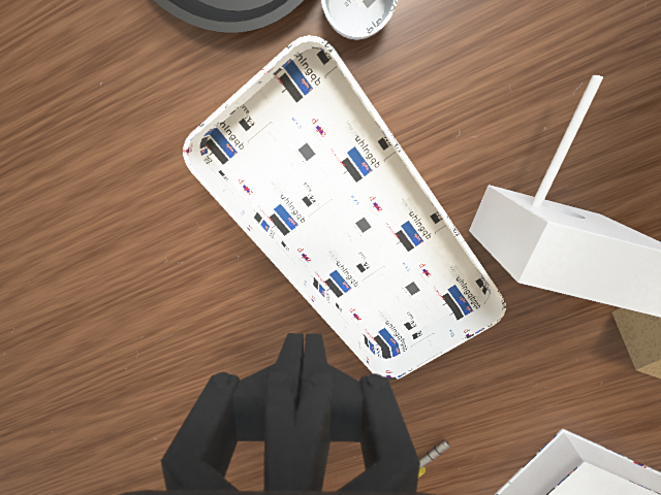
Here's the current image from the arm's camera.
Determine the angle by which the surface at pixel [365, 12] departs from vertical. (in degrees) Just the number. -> 90
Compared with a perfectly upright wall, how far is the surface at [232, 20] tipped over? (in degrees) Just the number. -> 26
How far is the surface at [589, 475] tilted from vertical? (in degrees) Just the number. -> 90
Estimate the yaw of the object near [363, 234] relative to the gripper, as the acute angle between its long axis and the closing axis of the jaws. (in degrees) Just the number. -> 52
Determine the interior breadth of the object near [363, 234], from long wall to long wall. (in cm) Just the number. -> 8.2
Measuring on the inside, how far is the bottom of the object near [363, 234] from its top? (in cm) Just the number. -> 2.8
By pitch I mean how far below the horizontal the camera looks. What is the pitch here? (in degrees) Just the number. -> 68
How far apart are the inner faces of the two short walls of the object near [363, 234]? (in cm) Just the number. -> 17.1
